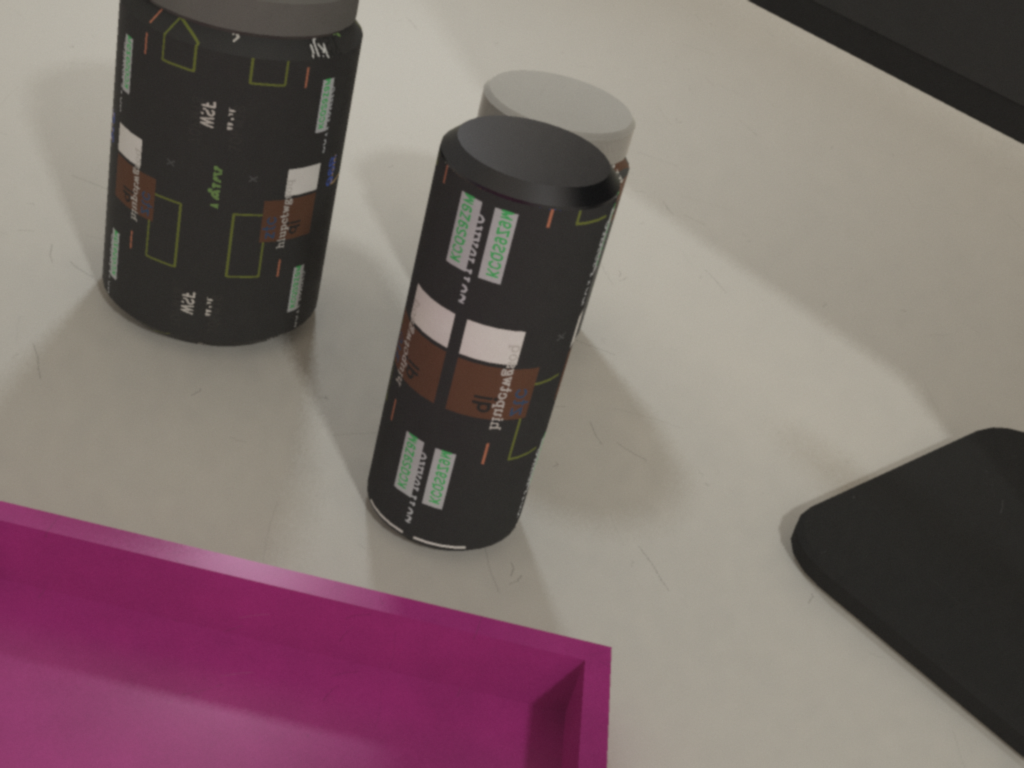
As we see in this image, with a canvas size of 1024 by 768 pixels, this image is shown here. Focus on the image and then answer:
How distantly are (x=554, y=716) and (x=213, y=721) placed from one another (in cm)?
9.6

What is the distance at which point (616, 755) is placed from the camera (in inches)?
14.35

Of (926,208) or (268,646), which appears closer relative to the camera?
(268,646)

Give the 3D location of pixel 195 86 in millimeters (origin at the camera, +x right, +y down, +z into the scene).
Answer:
(-104, -98, 421)

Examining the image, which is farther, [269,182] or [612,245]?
[612,245]

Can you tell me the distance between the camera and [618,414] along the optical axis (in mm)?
510

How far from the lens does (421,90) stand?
2.439 ft

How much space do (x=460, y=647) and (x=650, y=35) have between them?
2.199ft

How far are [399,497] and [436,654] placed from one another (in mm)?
64

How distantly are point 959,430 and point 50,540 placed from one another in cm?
38.6

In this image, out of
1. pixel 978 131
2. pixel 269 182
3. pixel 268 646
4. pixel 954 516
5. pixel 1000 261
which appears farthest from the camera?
pixel 978 131

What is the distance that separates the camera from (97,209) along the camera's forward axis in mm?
548

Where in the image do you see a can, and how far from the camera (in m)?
(488,327), 0.367 m

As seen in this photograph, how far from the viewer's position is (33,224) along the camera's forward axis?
52.6 cm

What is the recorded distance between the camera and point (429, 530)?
0.410m

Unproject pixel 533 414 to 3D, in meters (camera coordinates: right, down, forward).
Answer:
(0.007, 0.009, 0.393)

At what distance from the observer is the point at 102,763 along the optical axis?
0.320 m

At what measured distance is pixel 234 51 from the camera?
0.415m
